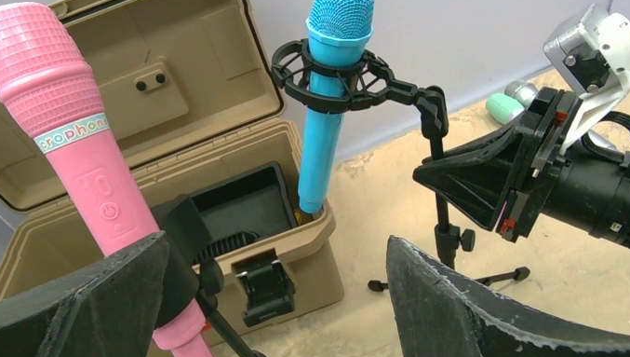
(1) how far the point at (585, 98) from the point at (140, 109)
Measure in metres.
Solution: Approx. 0.519 metres
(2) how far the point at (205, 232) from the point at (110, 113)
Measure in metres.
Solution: Approx. 0.352 metres
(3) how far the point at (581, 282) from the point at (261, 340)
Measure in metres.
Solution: Approx. 0.405 metres
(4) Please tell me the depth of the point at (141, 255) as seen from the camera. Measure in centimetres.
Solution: Approx. 11.7 centimetres
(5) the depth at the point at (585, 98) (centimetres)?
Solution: Approx. 22.9 centimetres
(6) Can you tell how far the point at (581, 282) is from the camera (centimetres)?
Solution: Approx. 48.6 centimetres
